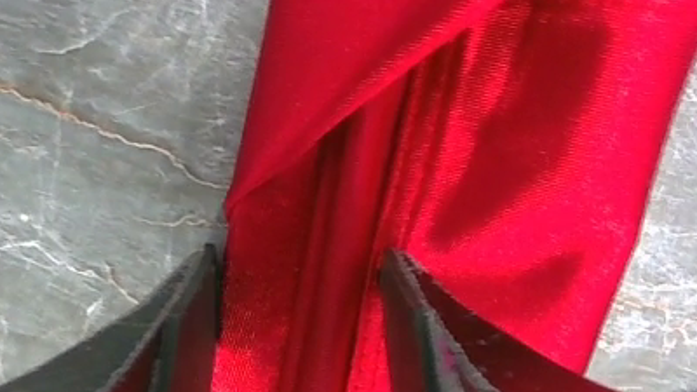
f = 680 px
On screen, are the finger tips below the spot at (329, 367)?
no
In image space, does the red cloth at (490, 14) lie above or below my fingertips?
above
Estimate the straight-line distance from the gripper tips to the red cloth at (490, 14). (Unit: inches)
2.6 in
